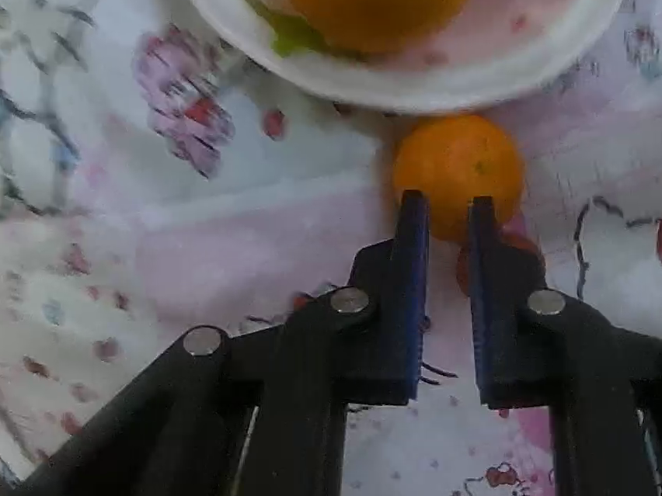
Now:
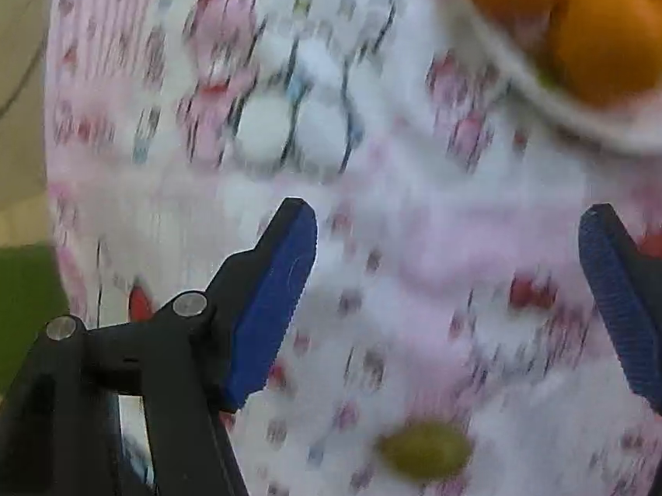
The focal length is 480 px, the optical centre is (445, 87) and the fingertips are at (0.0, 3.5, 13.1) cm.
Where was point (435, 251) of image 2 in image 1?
[179, 280]
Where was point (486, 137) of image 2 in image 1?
[224, 128]
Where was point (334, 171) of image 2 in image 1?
[52, 201]
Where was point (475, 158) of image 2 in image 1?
[214, 156]
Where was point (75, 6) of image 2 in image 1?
out of view
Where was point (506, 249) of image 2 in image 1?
[272, 265]
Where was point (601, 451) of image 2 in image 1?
[462, 486]
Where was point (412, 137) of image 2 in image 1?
[131, 144]
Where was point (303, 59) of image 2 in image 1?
[5, 76]
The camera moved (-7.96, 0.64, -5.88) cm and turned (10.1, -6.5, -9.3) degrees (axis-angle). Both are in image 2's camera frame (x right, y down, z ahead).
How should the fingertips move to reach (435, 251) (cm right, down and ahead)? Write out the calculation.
Same point in image 1: (179, 280)
Lens distortion: too large to triangulate
Depth by eye ≈ 19.1 cm
Right of the camera ≈ -0.4 cm
Down from the camera ≈ 6.8 cm
From the fingertips = (right, down, depth) - fingertips = (-0.4, 6.8, 19.1) - (0.0, 3.5, 13.1) = (-0.4, 3.3, 6.0) cm
Would closing now pinch that exact spot? no
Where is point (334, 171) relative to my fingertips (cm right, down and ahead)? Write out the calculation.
Same point in image 1: (52, 201)
Lens distortion: too large to triangulate
Depth by eye ≈ 18.4 cm
Right of the camera ≈ -4.4 cm
Down from the camera ≈ 3.3 cm
From the fingertips = (right, down, depth) - fingertips = (-4.4, 3.3, 18.4) - (0.0, 3.5, 13.1) = (-4.4, -0.2, 5.3) cm
Would closing now pinch that exact spot? no
